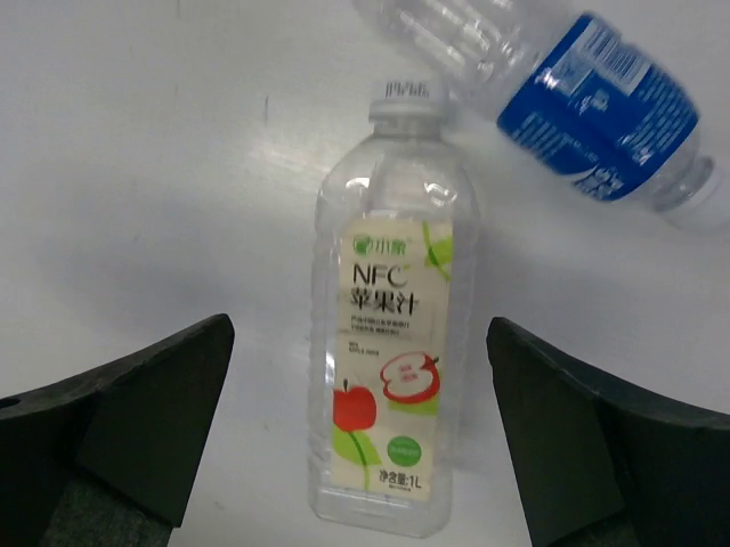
From where this photo was taken, how far away is pixel <310, 52>?
It's 0.27 metres away.
How far from the camera would you say pixel <290, 43> is?
About 0.27 metres.
Going by depth from the camera, is pixel <581, 427> the nearer one relative to pixel <80, 95>?
Yes
I need the depth offset of pixel <577, 115> relative to pixel <575, 389>, please.
0.10 metres more distance.
At what distance from the camera does pixel <240, 179> appear?
It's roughly 0.29 metres from the lens.
distance pixel <581, 427> and pixel <80, 95>
0.36 metres
